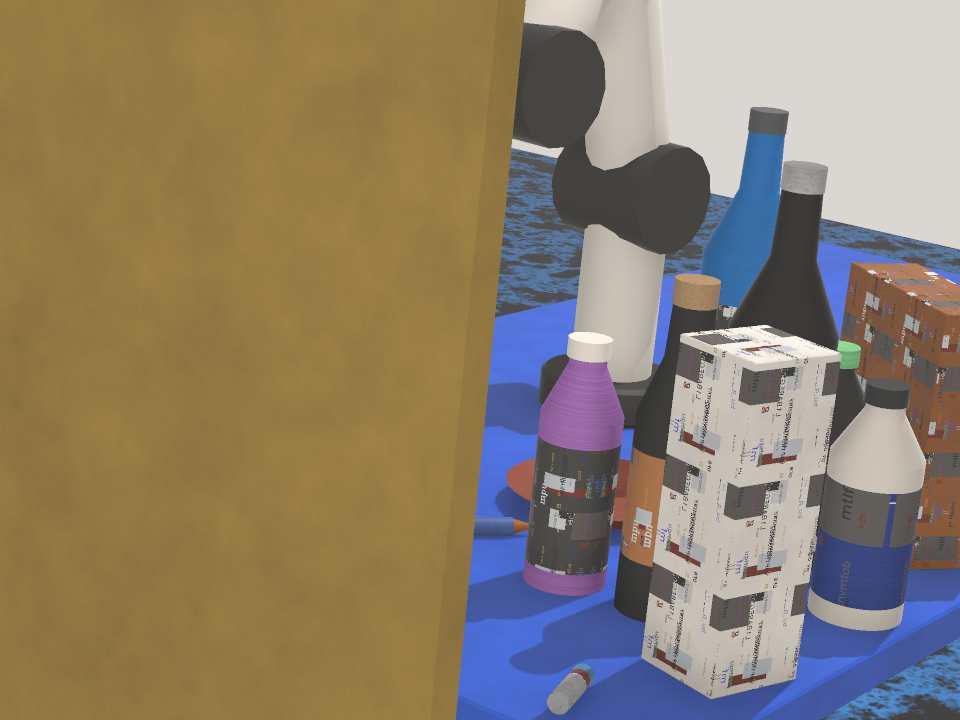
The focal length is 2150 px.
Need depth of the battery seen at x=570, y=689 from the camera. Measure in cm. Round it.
around 129cm

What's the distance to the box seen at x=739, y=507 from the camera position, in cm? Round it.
around 129cm

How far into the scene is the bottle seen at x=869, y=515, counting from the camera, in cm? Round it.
around 144cm

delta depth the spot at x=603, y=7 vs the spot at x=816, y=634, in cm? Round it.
around 27cm

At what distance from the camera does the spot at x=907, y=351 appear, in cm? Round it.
around 158cm

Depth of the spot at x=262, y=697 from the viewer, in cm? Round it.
around 108cm

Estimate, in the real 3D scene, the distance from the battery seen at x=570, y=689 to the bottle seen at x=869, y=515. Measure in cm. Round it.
around 27cm

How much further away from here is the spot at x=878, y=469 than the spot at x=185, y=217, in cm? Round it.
around 37cm

